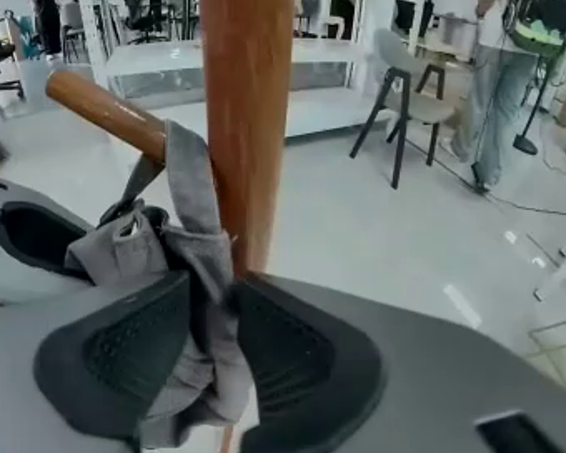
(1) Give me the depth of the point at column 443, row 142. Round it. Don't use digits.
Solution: One hundred ninety-five centimetres.
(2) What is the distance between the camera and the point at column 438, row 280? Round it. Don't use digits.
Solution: One hundred thirteen centimetres.
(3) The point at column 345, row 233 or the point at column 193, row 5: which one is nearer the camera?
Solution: The point at column 345, row 233.
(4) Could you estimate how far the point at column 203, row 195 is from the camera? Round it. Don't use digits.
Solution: Eleven centimetres.
